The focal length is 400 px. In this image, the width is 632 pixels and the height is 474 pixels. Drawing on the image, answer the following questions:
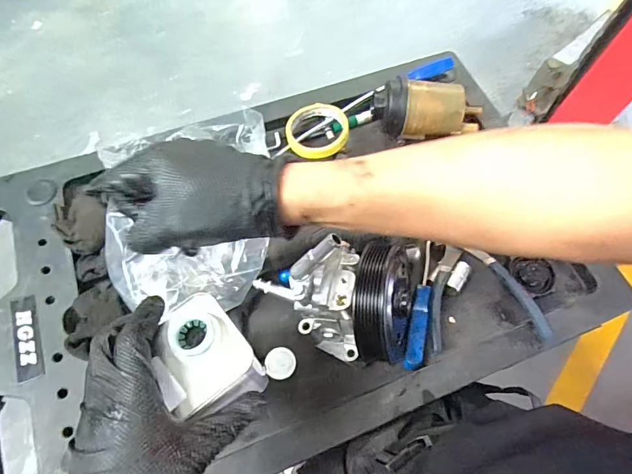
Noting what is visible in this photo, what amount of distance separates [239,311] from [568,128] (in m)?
0.372

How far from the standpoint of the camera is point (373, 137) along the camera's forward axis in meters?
0.619

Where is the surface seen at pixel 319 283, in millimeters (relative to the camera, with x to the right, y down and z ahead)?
(4, 49, 423)

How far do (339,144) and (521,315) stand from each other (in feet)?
1.056

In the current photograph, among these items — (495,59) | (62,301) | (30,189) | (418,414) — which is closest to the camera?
(418,414)

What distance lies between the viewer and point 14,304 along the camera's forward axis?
18.50 inches

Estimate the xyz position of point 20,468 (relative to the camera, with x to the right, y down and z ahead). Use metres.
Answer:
(-0.321, 0.252, 0.438)

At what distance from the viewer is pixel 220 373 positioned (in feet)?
0.992

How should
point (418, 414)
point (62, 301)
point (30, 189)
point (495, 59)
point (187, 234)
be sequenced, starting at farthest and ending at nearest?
point (495, 59) → point (30, 189) → point (62, 301) → point (418, 414) → point (187, 234)

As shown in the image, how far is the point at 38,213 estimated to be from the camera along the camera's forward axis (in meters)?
0.521

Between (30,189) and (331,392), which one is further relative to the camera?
(30,189)

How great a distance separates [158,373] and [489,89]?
79.16 inches

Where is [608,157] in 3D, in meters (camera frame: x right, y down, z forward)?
(0.168, -0.046, 0.229)

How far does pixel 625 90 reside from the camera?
4.583ft

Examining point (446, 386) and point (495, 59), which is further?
point (495, 59)

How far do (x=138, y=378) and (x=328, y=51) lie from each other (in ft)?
6.314

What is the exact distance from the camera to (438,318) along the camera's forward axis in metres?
0.466

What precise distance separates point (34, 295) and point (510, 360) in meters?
0.559

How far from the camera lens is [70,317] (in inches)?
18.21

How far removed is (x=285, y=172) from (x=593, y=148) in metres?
0.183

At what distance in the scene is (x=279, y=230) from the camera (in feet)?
0.881

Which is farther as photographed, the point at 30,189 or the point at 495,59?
the point at 495,59

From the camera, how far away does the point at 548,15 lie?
6.661ft
